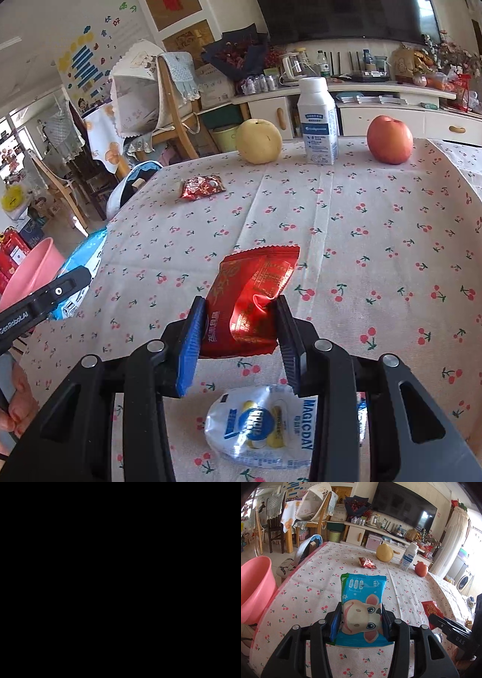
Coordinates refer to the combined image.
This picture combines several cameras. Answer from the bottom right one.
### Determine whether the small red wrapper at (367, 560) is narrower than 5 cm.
Yes

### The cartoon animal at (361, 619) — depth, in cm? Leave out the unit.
9.1

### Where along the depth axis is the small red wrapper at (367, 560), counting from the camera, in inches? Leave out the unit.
12.2

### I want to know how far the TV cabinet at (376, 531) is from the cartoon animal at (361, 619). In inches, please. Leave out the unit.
55.6

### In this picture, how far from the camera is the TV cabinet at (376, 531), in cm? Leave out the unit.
124.6

